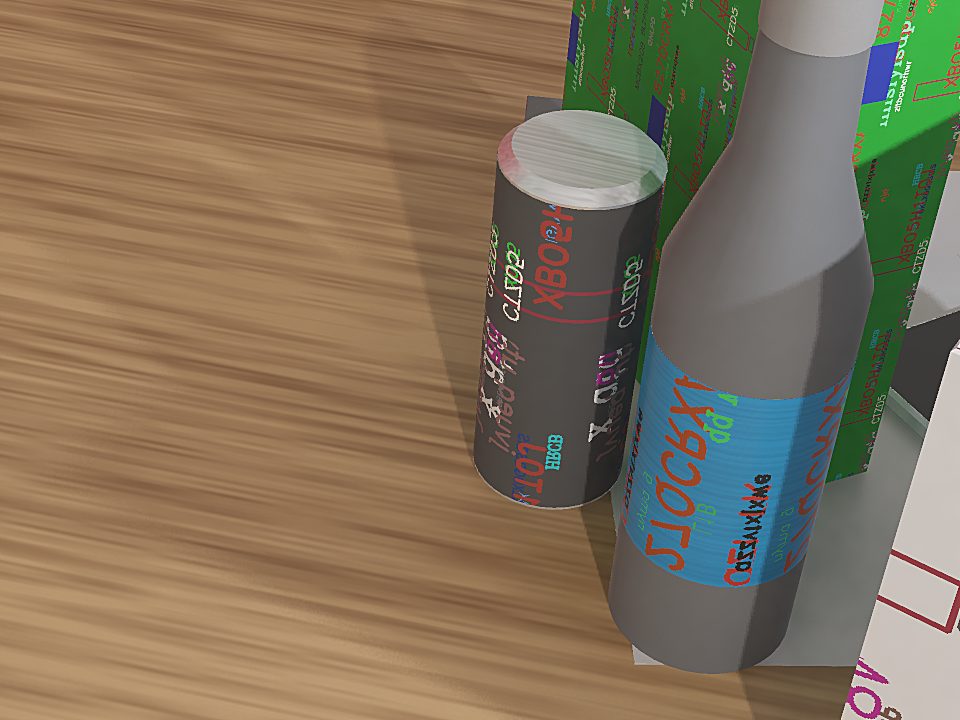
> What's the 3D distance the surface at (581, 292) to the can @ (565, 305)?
~0.7cm.
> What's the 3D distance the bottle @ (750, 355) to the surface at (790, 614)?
~12.5cm.
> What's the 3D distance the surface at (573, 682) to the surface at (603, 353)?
~10.5cm.
